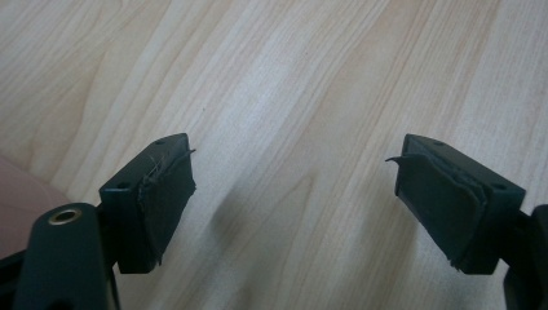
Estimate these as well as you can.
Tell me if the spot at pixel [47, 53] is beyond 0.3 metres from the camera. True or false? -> false
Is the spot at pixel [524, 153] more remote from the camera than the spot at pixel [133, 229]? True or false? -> true
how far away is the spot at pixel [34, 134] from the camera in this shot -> approx. 0.142 metres
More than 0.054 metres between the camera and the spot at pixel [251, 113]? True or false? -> true
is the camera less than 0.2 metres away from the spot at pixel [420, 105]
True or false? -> true
